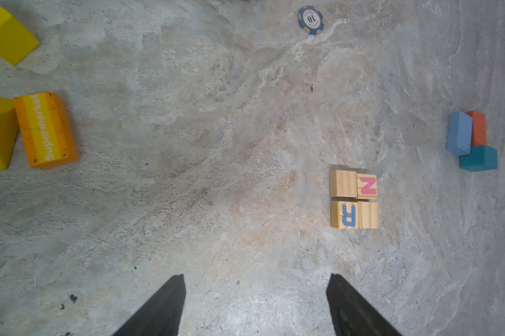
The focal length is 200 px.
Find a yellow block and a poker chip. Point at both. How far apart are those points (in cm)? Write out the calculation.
Yellow block: pixel (48, 141), depth ~ 16.6 cm
Poker chip: pixel (310, 17), depth ~ 27.4 cm
Offset in the image plane ~ 30.7 cm
Depth offset = 27.4 - 16.6 = 10.8 cm
Distance = sqrt(offset in the image plane**2 + depth offset**2) = sqrt(30.7**2 + 10.8**2) = 32.5 cm
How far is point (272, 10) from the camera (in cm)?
26.1
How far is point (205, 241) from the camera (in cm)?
20.1
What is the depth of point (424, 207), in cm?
28.4
